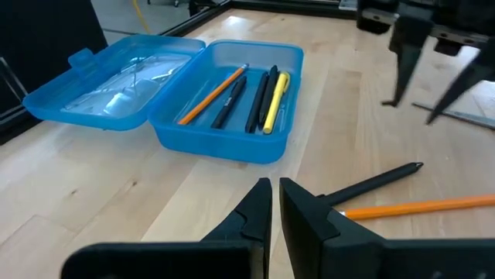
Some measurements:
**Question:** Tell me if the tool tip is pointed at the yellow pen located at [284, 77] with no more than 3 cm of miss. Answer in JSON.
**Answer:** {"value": false}

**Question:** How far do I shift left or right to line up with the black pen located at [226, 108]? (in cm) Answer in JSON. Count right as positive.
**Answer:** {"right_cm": -4}

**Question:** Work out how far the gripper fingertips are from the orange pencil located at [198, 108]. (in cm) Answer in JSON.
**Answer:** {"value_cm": 20}

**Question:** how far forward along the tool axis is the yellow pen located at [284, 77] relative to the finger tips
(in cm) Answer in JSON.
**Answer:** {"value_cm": 24}

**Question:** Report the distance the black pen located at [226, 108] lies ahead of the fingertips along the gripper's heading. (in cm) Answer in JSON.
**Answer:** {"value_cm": 18}

